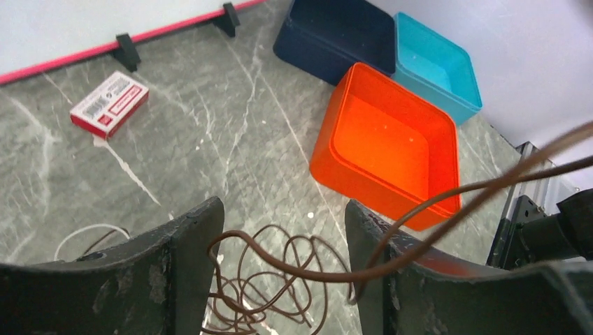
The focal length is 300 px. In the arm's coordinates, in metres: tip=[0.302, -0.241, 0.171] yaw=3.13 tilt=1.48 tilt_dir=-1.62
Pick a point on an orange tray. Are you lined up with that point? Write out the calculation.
Orange tray: pixel (384, 160)
Spot straight below the gripper: (222, 278)
Offset right in the picture ≈ 0.206 m
Offset up in the picture ≈ 0.184 m
Picture right, in the arm's axes = (cos(yaw), sin(yaw)) = (cos(3.13), sin(3.13)) = (-1.000, 0.012)
Picture up, in the arm's axes = (-sin(yaw), cos(yaw)) = (-0.012, -1.000)
Move = offset right × picture right + offset up × picture up = 0.206 × (-1.000, 0.012) + 0.184 × (-0.012, -1.000) = (-0.208, -0.182) m
Goal = tip + move = (0.302, -0.241) + (-0.208, -0.182) = (0.094, -0.423) m
Length of the move = √((-0.208)² + (-0.182)²) = 0.276 m
Lined up (within 0.02 m)? 0.276 ≥ 0.02, so no
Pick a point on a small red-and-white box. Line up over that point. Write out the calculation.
Small red-and-white box: pixel (112, 102)
Spot straight below the gripper: (222, 278)
Offset right in the picture ≈ -0.135 m
Offset up in the picture ≈ 0.147 m
Picture right, in the arm's axes = (cos(yaw), sin(yaw)) = (cos(3.13), sin(3.13)) = (-1.000, 0.012)
Picture up, in the arm's axes = (-sin(yaw), cos(yaw)) = (-0.012, -1.000)
Move = offset right × picture right + offset up × picture up = -0.135 × (-1.000, 0.012) + 0.147 × (-0.012, -1.000) = (0.133, -0.149) m
Goal = tip + move = (0.302, -0.241) + (0.133, -0.149) = (0.435, -0.390) m
Length of the move = √(0.133² + (-0.149)²) = 0.200 m
Already lined up (within 0.02 m)? 0.200 ≥ 0.02, so no
